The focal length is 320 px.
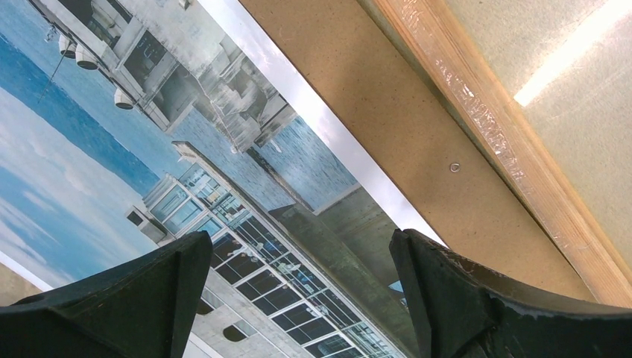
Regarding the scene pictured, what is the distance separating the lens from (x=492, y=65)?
131 millimetres

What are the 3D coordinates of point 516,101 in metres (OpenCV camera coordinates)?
(0.084, -0.035, 0.136)

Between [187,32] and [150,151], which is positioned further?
[150,151]

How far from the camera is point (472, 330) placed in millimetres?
80

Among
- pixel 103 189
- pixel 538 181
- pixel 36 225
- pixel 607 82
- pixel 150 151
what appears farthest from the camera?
pixel 36 225

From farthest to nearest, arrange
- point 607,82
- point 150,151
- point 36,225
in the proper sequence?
point 36,225 > point 150,151 > point 607,82

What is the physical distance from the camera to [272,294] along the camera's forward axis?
21.9cm

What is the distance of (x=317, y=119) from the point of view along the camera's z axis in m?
0.154

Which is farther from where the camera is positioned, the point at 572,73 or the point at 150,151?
the point at 150,151

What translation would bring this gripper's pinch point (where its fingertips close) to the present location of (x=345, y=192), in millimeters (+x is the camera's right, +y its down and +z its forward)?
(21, -19, 22)

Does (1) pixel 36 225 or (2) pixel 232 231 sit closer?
(2) pixel 232 231

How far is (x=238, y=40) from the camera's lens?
0.143 meters

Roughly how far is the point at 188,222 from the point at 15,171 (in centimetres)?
12.6

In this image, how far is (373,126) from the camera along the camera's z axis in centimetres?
15.1

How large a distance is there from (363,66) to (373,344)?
0.188 meters

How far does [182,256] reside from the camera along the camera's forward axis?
117mm

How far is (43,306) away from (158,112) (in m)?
0.127

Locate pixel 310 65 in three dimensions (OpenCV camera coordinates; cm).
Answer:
(-0.5, -5.2, 14.3)

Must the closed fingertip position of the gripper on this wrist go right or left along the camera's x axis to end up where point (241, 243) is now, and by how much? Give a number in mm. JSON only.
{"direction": "left", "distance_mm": 42}

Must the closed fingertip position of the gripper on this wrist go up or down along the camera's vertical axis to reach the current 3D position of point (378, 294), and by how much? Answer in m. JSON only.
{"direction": "down", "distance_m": 0.046}

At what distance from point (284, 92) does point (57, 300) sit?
11.4 centimetres

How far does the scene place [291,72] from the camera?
0.145 metres

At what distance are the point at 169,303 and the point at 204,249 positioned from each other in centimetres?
3.4

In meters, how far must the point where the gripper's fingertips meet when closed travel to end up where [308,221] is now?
0.036

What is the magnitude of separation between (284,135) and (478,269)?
106 mm

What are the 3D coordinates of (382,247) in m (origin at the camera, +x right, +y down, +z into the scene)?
(0.035, 0.037, 0.183)

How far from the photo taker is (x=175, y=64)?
15.4 cm
